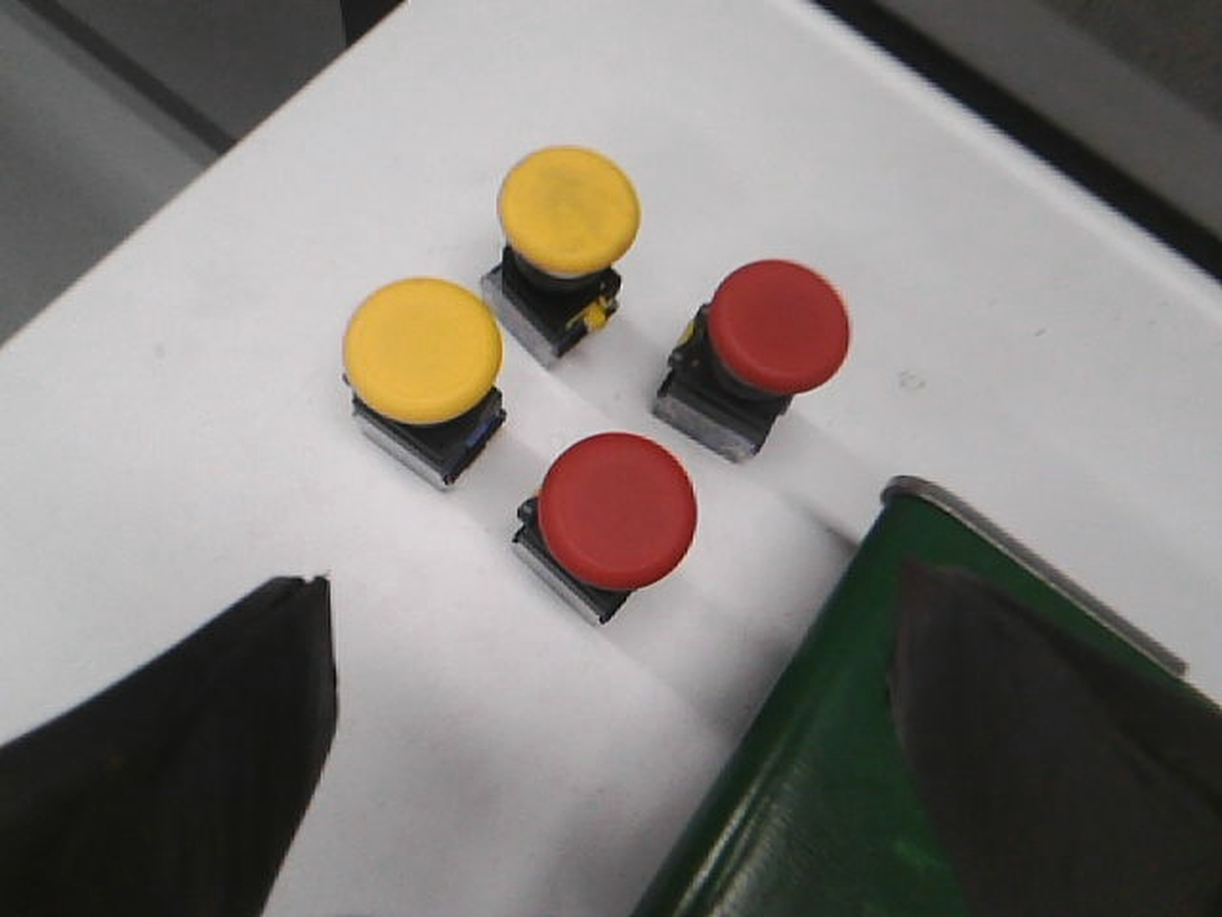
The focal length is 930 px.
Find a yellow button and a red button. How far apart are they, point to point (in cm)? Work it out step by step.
Yellow button: at (422, 342), depth ≈ 22.9 cm
Red button: at (617, 497), depth ≈ 22.4 cm
Offset across the image ≈ 6.1 cm
Depth offset = 22.9 − 22.4 = 0.5 cm
Straight-line distance = √(offset across the image² + depth offset²) = √(6.1² + 0.5²) = 6.1 cm
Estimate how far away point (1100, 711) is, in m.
0.077
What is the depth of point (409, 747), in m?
0.268
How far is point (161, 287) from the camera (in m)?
0.300
